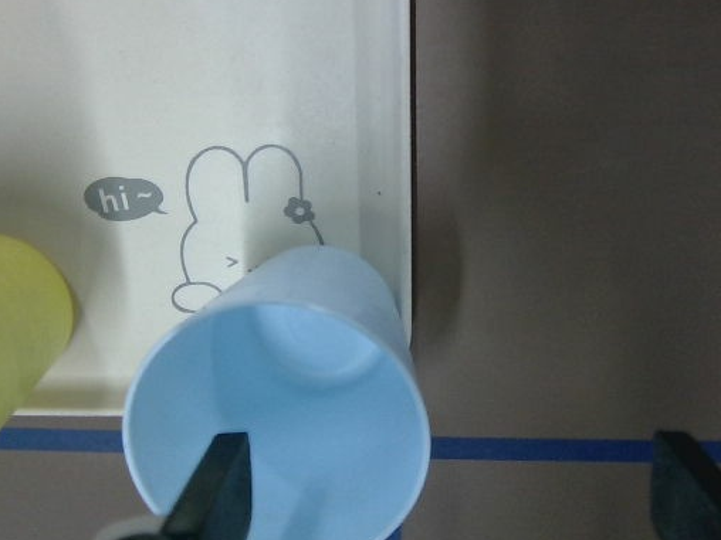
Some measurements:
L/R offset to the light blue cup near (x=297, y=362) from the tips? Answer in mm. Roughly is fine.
Left 54 millimeters.

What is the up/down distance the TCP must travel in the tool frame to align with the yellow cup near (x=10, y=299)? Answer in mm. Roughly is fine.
Up 24 millimeters.

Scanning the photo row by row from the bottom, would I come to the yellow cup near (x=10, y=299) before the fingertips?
No.

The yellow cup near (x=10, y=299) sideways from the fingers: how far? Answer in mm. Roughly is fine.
Left 136 millimeters.

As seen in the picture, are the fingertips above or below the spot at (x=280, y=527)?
Above.

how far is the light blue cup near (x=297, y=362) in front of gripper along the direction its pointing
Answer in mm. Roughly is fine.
87 millimeters.

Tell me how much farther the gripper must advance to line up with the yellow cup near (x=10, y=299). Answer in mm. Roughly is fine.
47 millimeters.

